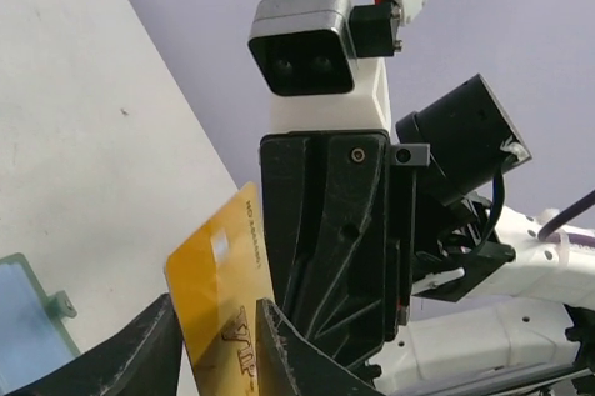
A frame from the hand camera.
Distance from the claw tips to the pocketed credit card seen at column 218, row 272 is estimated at 0.5 inches.
